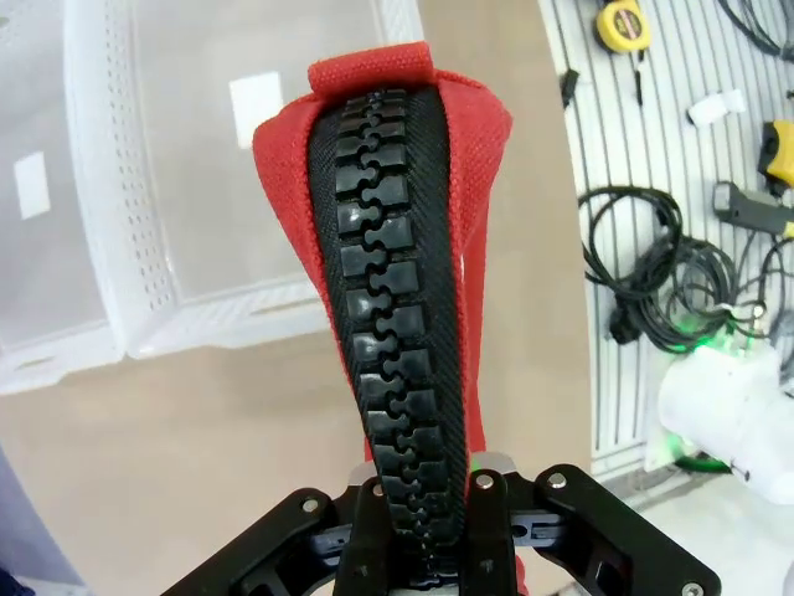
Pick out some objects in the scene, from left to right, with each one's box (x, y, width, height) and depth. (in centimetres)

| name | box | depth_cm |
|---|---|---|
| white plastic basket | [0, 0, 123, 394] | 30.1 |
| white plastic piece | [14, 151, 37, 69] | 27.4 |
| white plastic basket | [66, 0, 356, 358] | 30.2 |
| white plastic piece | [230, 71, 54, 78] | 28.2 |
| black cable | [578, 186, 160, 168] | 47.9 |
| yellow black tool | [596, 0, 55, 53] | 37.9 |
| white plastic piece | [659, 341, 135, 163] | 40.6 |
| white plastic piece | [687, 89, 60, 39] | 41.6 |
| yellow black tool | [713, 183, 81, 55] | 44.0 |
| black cable | [738, 232, 56, 152] | 52.2 |

